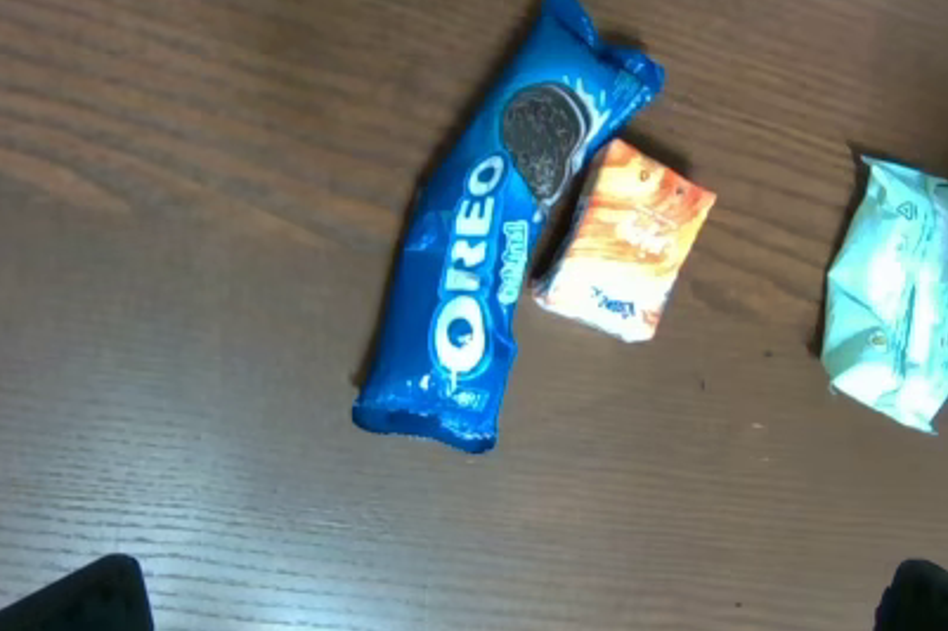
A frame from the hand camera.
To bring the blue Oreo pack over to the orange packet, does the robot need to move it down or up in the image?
down
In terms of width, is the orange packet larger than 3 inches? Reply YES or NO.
NO.
